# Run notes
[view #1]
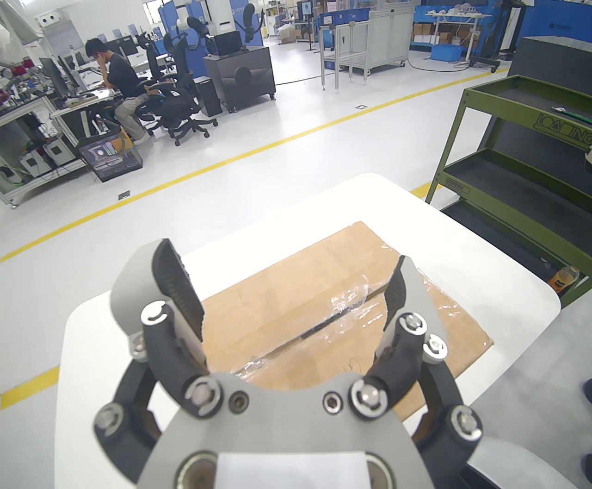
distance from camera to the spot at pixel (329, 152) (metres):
2.14
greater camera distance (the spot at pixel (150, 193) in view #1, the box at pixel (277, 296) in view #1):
spot at pixel (150, 193) in view #1
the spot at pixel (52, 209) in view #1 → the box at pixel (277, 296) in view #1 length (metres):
3.06
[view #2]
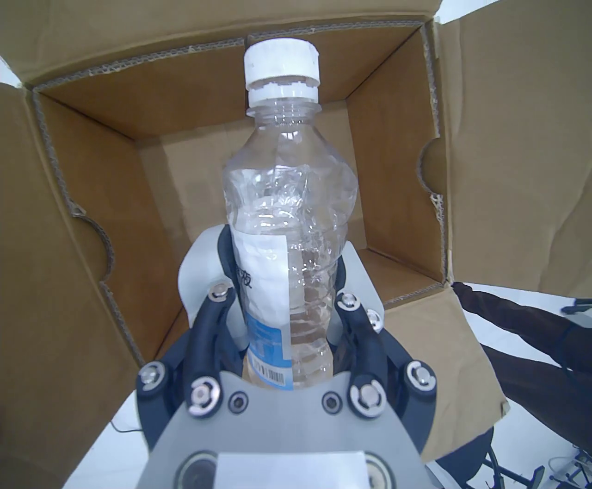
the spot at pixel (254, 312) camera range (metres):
0.11
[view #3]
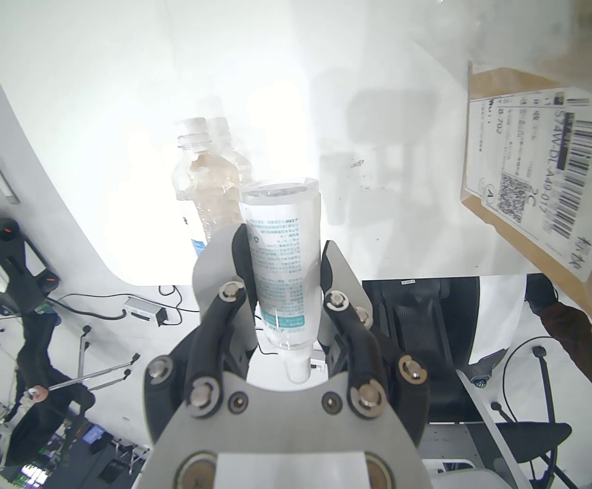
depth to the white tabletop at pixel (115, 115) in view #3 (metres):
0.24
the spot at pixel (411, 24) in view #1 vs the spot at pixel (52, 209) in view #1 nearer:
spot at pixel (52, 209) in view #1
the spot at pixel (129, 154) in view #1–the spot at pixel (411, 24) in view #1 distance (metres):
4.80
